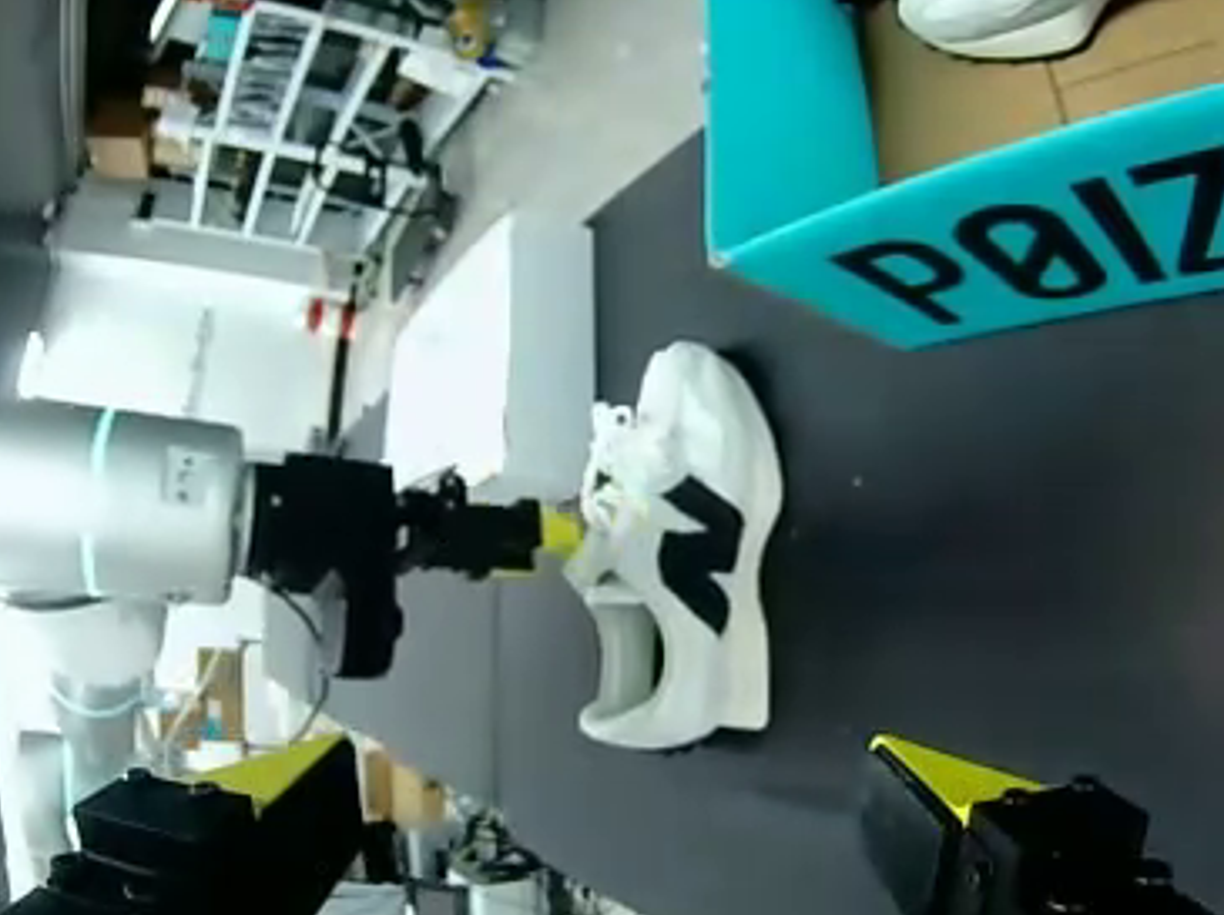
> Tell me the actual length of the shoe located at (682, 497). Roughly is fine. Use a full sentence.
End to end, the shoe located at (682, 497) spans about 28 centimeters.
